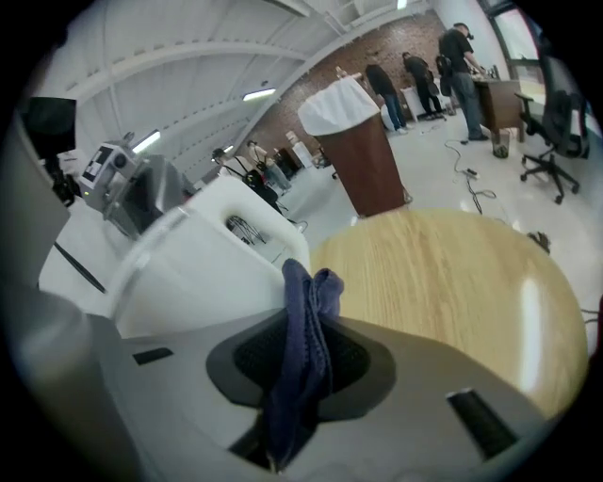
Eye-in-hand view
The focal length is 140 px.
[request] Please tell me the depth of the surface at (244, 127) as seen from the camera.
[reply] 413.0 centimeters.
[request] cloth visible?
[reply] Yes.
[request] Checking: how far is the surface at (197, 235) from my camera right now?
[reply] 9.9 centimeters.
